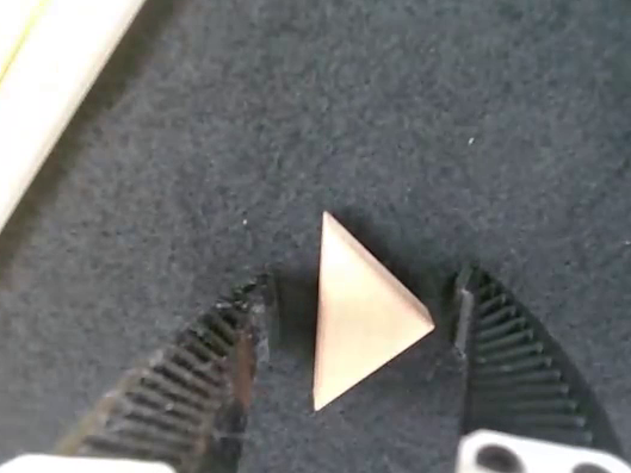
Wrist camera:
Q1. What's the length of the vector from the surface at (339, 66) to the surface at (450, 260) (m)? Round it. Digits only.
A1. 0.05

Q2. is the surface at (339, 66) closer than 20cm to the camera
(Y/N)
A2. Y

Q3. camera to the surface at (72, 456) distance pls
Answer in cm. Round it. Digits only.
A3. 8

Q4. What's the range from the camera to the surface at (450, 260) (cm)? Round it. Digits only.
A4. 12

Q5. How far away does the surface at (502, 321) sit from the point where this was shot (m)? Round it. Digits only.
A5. 0.10

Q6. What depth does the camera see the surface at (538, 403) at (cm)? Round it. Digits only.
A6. 9

